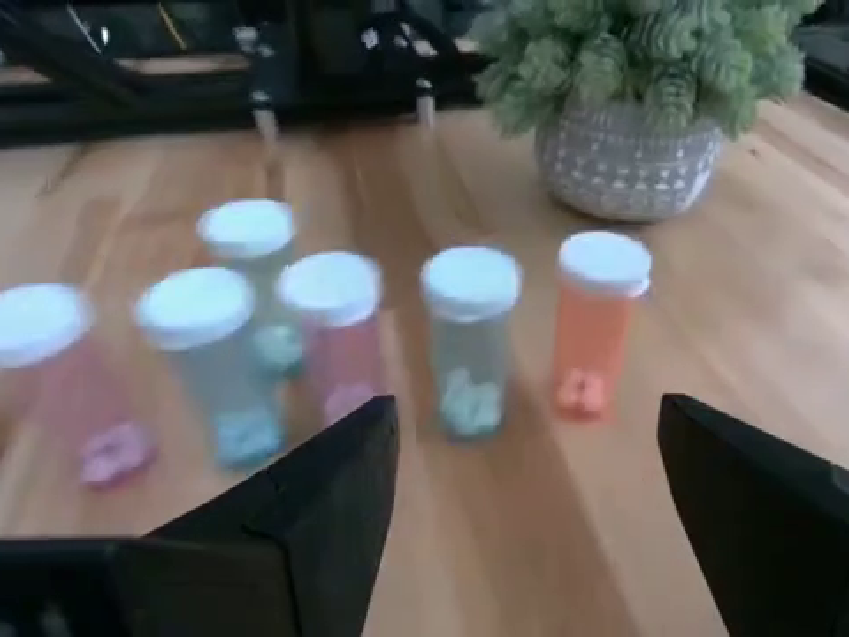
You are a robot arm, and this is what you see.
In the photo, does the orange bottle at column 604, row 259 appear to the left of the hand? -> no
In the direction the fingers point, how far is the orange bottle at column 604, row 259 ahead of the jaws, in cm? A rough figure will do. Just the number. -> 7
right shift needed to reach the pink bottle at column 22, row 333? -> no
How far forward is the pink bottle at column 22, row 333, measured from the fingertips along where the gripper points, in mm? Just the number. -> 34
